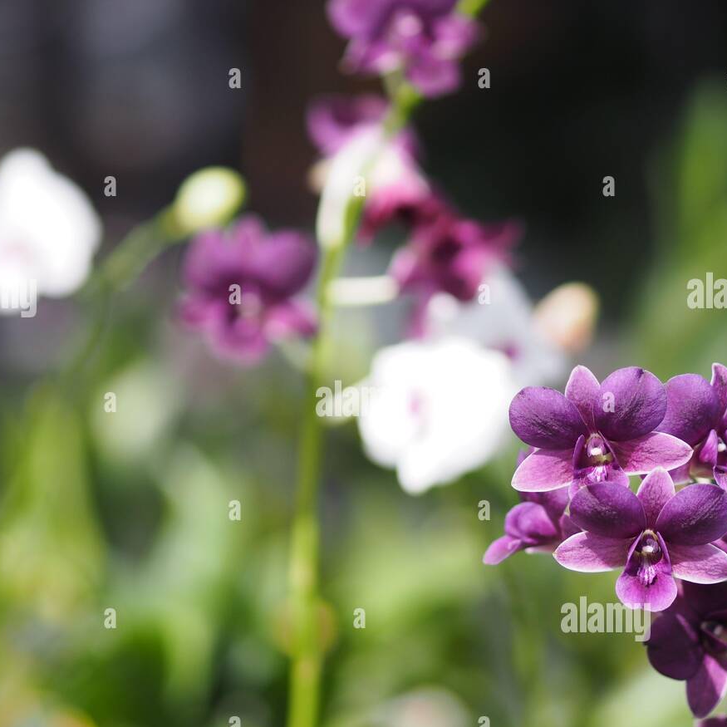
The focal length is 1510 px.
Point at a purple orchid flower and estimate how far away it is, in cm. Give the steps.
Location: (594, 430)
Opposite edges: (523, 441), (663, 417)
Size in pixels = √((663 - 523)² + (441 - 417)²) = 142 px
Real size ≈ 4.1 cm
Distance from the camera = focal length · real size / size in pixels = 1510 · 4.1 / 142 = 43.6 cm
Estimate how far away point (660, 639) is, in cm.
43.8
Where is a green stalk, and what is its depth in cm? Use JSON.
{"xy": [309, 492], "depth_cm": 61.4}
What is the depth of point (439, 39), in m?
0.575
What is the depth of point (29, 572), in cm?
79.1
